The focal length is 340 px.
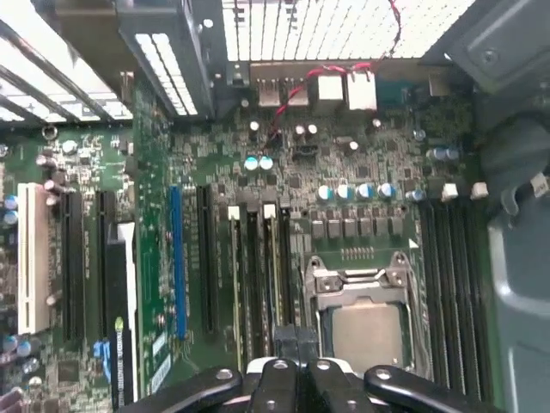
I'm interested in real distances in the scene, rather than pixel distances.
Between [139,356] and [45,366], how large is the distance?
105mm

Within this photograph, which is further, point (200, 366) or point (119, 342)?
point (200, 366)

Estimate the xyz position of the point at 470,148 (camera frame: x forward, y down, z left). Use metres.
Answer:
(0.232, -0.043, -0.135)

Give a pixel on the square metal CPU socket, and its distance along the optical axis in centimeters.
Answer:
[365,330], 21.1 centimeters

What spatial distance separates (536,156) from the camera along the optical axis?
7.43 inches

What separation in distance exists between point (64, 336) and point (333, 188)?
0.18 metres

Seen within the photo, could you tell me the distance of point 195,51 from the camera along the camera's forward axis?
0.14m

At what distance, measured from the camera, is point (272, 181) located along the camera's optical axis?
22.0 cm

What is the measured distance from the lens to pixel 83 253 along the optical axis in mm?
208

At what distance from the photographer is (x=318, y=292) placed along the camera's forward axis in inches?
8.38

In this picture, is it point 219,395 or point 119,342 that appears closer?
point 219,395

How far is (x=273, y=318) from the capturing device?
0.693 feet

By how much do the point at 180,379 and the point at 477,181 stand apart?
233 millimetres

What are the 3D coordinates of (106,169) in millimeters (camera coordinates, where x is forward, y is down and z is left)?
(215, -26, 106)

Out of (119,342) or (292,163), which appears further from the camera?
(292,163)

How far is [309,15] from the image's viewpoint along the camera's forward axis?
15.2 centimetres

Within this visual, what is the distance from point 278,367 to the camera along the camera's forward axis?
0.12m

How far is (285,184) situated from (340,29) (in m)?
0.10
